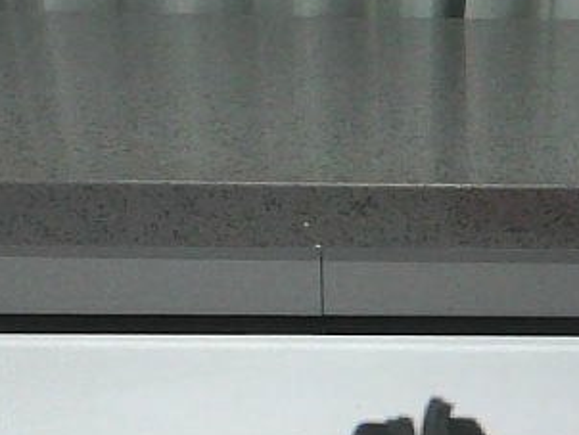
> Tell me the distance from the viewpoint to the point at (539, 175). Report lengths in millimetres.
529
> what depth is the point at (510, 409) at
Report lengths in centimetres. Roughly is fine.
48
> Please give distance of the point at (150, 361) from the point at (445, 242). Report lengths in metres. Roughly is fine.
0.18
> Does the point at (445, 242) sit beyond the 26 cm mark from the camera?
yep
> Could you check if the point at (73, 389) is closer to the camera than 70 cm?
yep
